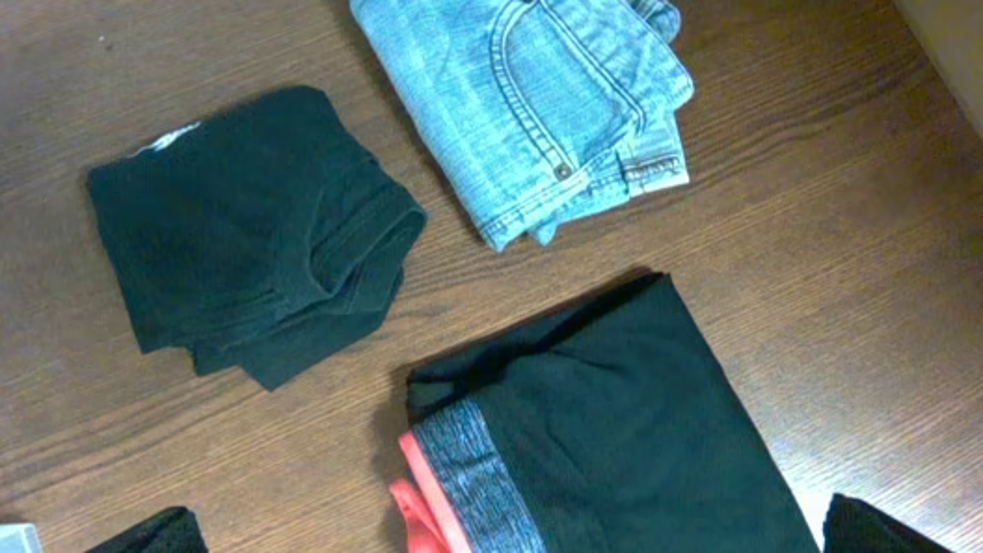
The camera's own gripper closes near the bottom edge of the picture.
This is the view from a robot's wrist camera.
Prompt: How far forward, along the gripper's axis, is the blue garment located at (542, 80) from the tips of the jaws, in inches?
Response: ~12 in

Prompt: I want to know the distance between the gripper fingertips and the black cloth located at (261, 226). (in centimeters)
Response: ~29 cm

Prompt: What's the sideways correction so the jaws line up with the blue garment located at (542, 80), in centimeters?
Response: right 3 cm

